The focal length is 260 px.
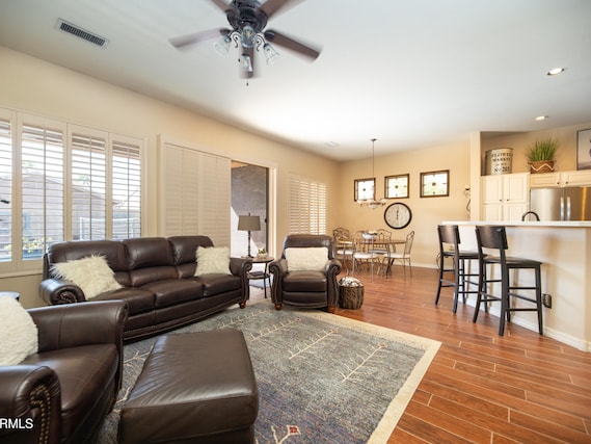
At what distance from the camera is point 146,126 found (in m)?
3.65

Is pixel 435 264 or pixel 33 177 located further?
pixel 435 264

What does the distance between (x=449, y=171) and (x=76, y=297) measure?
23.1ft

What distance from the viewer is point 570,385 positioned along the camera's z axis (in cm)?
187

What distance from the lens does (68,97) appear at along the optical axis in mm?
2957

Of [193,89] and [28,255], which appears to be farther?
[193,89]

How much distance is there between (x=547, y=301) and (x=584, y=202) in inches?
112

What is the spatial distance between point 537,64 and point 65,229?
18.5ft

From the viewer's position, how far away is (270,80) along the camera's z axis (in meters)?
3.20

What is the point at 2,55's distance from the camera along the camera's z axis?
254cm

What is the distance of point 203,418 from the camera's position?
1.10 metres

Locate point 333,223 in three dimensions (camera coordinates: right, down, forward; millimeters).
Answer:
(1131, 31, 7714)

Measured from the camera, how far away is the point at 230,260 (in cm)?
359

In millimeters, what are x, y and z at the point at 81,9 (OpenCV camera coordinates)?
(-1762, -1744, 2106)

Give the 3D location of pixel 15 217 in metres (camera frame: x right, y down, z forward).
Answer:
(-2.87, -0.04, 2.60)

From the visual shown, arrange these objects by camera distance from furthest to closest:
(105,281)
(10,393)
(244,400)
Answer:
(105,281) > (244,400) > (10,393)

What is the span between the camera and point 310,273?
3424 millimetres

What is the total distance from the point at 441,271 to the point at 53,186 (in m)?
4.88

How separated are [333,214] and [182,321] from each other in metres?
5.64

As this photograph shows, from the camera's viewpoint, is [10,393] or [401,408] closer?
[10,393]

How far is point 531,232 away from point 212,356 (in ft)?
11.3

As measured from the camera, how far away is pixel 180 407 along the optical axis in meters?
1.08

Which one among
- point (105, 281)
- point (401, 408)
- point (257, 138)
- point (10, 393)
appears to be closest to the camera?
point (10, 393)
